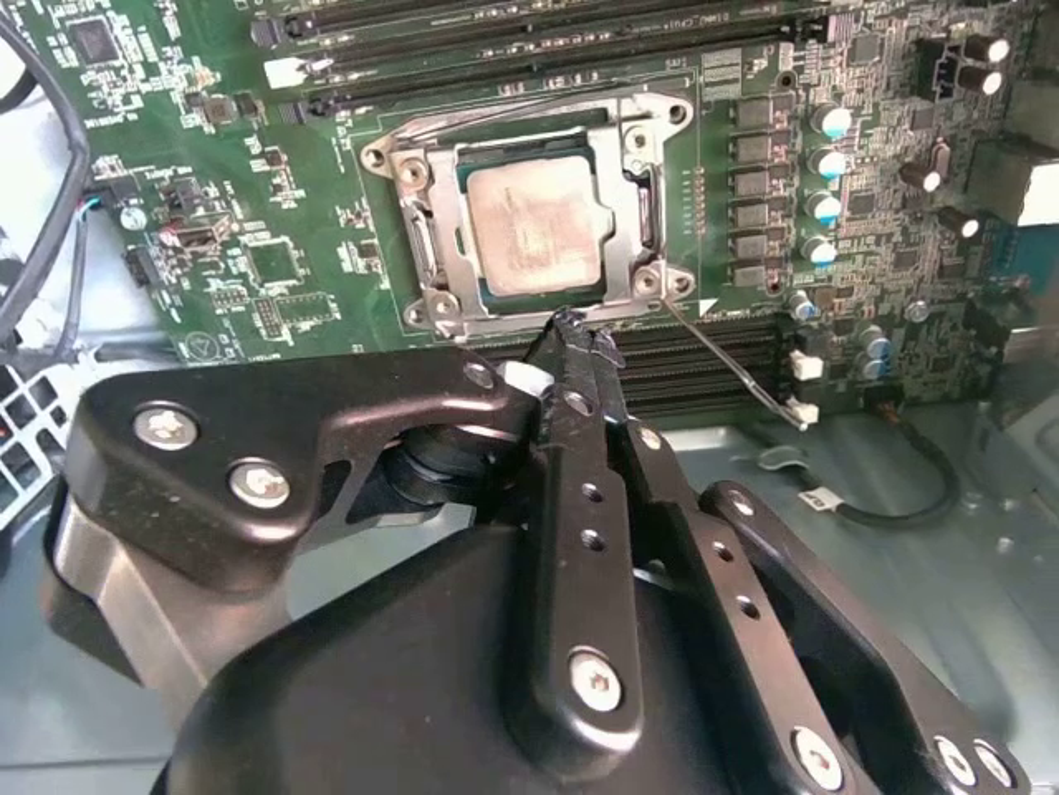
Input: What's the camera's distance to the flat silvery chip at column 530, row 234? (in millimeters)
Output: 210 millimeters
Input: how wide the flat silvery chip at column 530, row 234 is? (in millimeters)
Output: 44 millimeters
